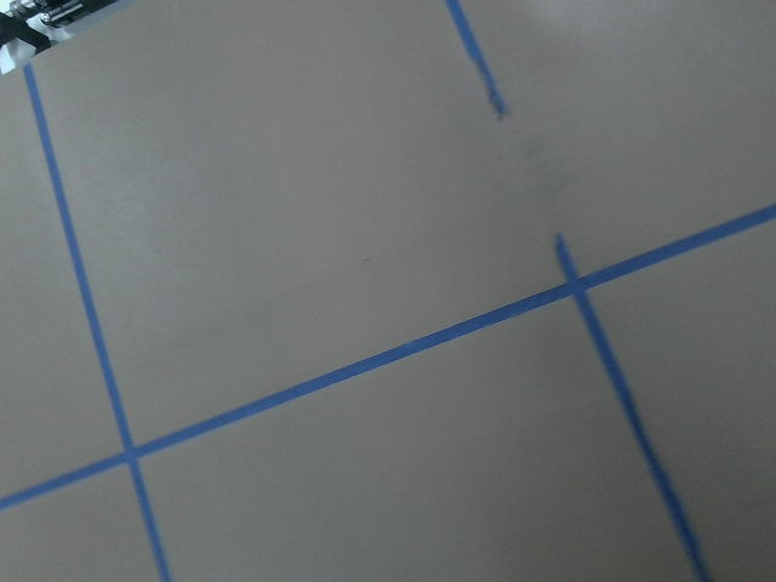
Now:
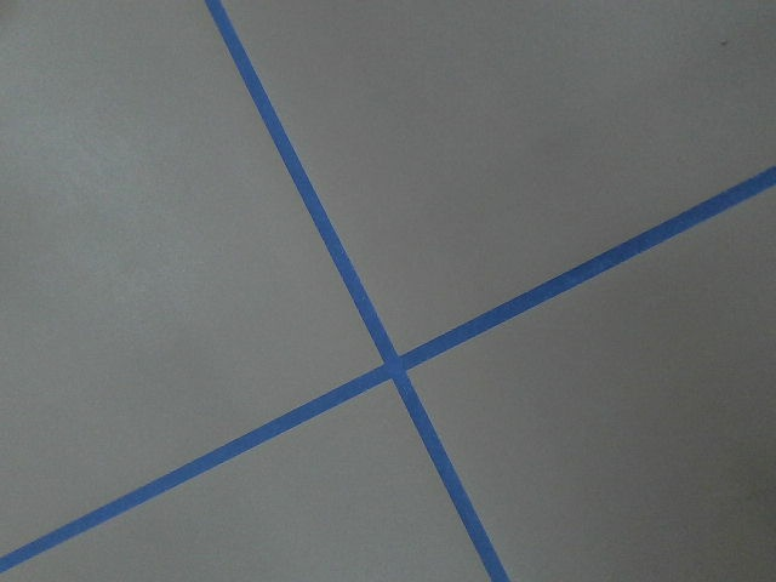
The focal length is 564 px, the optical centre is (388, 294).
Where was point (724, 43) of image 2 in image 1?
[374, 254]
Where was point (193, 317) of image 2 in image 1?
[13, 395]
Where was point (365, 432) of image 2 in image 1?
[112, 497]
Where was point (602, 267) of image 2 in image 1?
[277, 401]
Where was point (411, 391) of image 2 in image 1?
[145, 472]
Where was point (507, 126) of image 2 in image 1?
[231, 291]
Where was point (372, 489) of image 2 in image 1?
[112, 540]
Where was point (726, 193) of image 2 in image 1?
[362, 361]
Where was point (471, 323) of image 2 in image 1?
[190, 428]
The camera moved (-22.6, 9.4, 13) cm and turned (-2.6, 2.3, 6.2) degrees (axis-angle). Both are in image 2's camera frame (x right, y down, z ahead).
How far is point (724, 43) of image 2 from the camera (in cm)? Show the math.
In image 1: (374, 254)
Lens distortion: small
Without the rotation = (374, 254) rotated by (2.6, -2.3, -6.2) degrees = (346, 231)
Parallax in x = 346 - 724 = -378 px
Pixels from centre = 346 - 388 = -42 px
Depth = (focal length × move right - pixels from centre × move ahead) / parallax = (564 × (-22.6) - (-42) × 13) / (-378) = (-12746.4 - (-546)) / (-378) = -12200.4 / (-378) = 32.3 cm
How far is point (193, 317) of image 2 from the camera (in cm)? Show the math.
In image 1: (13, 395)
Lens distortion: small
Without the rotation = (13, 395) rotated by (2.6, -2.3, -6.2) degrees = (-5, 413)
Parallax in x = -5 - 193 = -198 px
Pixels from centre = -5 - 388 = -393 px
Depth = (focal length × move right - pixels from centre × move ahead) / parallax = (564 × (-22.6) - (-393) × 13) / (-198) = (-12746.4 - (-5109)) / (-198) = -7637.4 / (-198) = 38.6 cm
